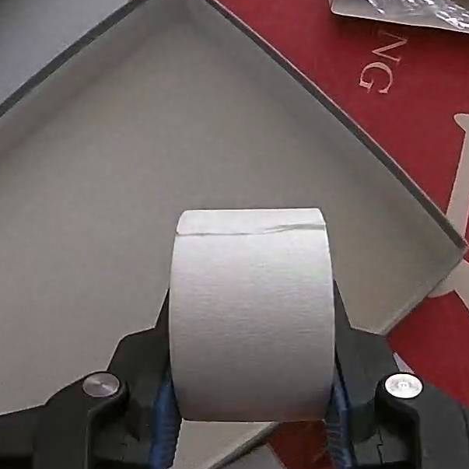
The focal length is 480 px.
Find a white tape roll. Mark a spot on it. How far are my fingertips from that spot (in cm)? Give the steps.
Where the fingertips would meet: at (257, 305), depth: about 12.9 cm
White tape roll: at (250, 309), depth: about 8.6 cm
Forward = object depth - fingertip depth = 8.6 - 12.9 = -4.3 cm
Right of the fingertips: about -0.2 cm
Down from the fingertips: about -1.1 cm
Total distance = sqrt(forward^2 + right^2 + down^2) = sqrt((-4.3)^2 + (-0.2)^2 + (-1.1)^2) = 4.4 cm
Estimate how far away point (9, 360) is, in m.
0.209
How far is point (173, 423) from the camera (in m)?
0.081
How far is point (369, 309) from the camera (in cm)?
19.7
